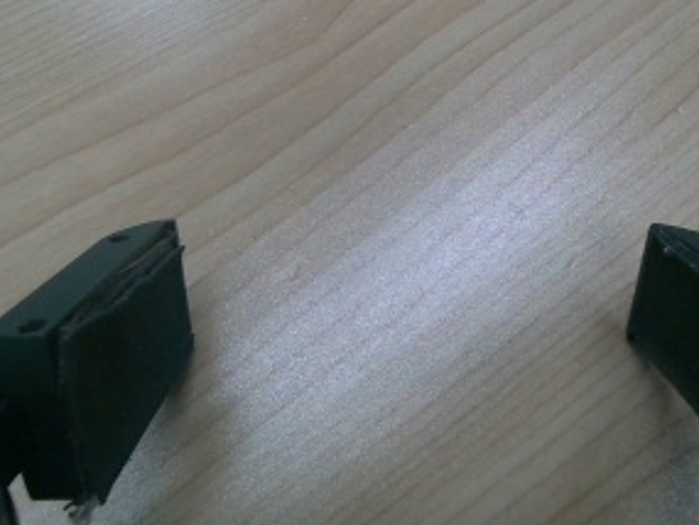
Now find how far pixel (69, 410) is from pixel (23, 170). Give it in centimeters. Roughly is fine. 8 cm
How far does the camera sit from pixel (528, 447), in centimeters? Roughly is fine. 9 cm
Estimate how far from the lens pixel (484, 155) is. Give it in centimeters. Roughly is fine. 12 cm
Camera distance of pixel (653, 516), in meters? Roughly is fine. 0.09 m
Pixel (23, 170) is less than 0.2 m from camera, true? Yes
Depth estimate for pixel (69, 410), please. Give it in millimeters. 63 mm
